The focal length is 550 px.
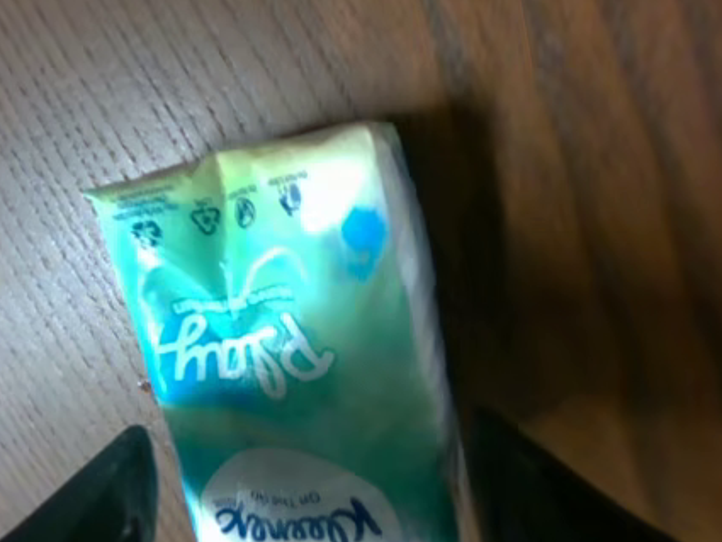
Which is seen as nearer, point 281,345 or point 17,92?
point 281,345

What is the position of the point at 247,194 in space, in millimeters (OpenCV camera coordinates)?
(-17, -11, 79)

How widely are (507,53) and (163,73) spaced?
65 mm

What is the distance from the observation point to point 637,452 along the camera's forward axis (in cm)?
11.6

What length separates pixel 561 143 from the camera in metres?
0.101

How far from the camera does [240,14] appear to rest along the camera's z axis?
0.101m

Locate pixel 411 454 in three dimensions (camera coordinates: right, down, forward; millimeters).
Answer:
(7, 28, 85)

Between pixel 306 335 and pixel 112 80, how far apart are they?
7.0 centimetres

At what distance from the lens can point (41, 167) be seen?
11.5cm

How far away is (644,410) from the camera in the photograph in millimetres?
113

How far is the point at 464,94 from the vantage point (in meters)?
0.101

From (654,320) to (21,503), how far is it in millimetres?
165

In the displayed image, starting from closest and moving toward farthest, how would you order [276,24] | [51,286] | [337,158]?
[337,158]
[276,24]
[51,286]

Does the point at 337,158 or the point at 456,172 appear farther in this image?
the point at 456,172

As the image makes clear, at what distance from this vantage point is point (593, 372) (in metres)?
0.112

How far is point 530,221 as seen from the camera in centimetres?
10.6

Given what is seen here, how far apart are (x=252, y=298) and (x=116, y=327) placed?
60 mm

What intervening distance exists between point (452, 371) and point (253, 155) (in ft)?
0.205

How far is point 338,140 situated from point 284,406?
41 millimetres

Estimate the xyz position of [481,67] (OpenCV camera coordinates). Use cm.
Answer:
(2.1, -3.6, 9.9)

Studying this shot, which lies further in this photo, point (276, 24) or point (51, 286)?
point (51, 286)

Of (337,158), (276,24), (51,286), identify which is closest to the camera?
(337,158)

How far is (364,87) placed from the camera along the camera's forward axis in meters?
0.102
